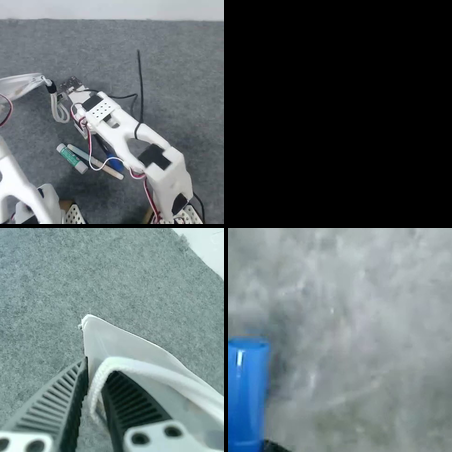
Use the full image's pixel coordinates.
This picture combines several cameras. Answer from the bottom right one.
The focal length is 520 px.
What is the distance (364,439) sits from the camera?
0.133 m

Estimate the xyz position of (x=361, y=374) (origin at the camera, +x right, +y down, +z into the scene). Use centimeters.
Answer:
(0.5, 0.8, 12.8)

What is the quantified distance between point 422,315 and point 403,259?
14 mm

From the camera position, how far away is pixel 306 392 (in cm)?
12.8

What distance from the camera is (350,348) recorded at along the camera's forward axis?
0.413 feet

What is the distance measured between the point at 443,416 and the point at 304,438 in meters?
0.035

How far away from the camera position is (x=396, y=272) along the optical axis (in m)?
0.122

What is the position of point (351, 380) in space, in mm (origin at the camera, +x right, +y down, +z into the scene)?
(3, 10, 128)

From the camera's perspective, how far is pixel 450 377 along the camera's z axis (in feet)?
0.427

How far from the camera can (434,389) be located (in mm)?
131

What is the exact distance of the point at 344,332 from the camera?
12.5 cm

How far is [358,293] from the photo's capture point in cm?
12.3

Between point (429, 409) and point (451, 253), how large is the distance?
0.038 metres

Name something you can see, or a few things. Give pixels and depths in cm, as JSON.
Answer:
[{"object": "blue-capped pen", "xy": [242, 392], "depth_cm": 11.0}]

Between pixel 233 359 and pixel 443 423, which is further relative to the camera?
pixel 443 423
